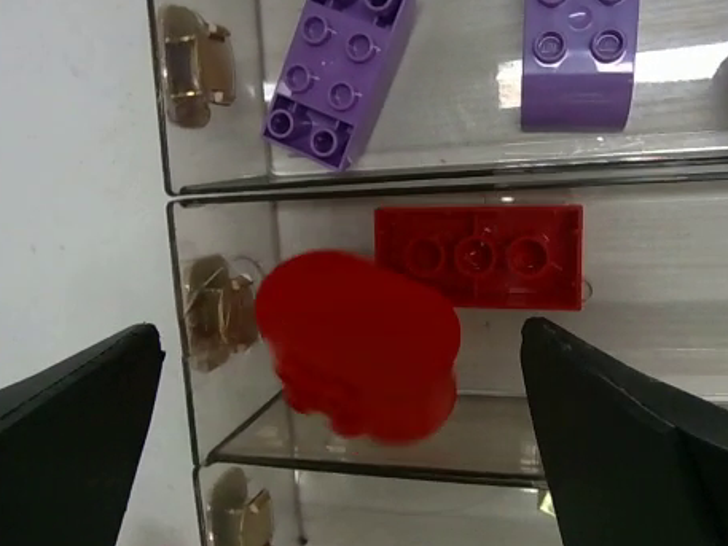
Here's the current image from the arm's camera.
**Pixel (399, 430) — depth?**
0.189 metres.

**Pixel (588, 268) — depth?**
0.209 metres.

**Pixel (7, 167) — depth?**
0.268 metres.

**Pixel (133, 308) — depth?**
0.264 metres.

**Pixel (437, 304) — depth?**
0.192 metres.

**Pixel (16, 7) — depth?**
0.252 metres.

